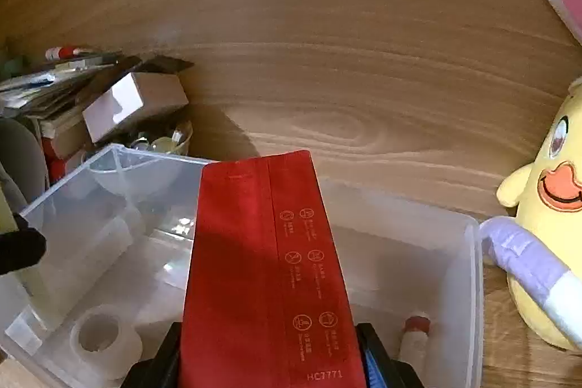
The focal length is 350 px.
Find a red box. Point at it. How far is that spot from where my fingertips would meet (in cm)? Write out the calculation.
Where the fingertips would meet: pixel (272, 341), depth ≈ 12.9 cm
Red box: pixel (270, 376), depth ≈ 9.3 cm
Ahead = object depth − fingertip depth = 9.3 − 12.9 = -3.6 cm
Right of the fingertips ≈ -0.1 cm
Down from the fingertips ≈ 0.0 cm
Distance = √(ahead² + right² + down²) = √((-3.6)² + (-0.1)² + 0.0²) = 3.6 cm
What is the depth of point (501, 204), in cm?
24.4
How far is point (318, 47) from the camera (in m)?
0.25
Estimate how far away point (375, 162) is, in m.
0.29
